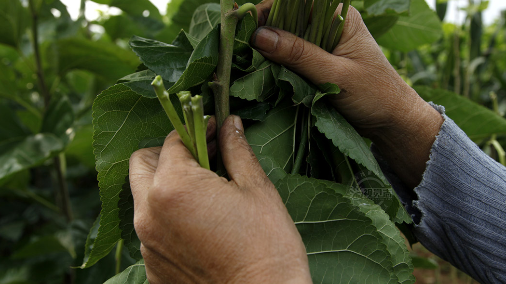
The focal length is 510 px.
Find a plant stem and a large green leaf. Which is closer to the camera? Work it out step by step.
Plant stem: pixel (47, 100), depth ≈ 82.8 cm
Large green leaf: pixel (117, 149), depth ≈ 43.2 cm
Depths: 43.2 < 82.8
Closer: large green leaf
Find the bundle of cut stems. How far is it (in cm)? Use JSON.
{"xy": [314, 5], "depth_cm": 43.2}
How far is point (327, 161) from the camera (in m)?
0.448
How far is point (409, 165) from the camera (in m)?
0.541
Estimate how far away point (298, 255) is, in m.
0.358
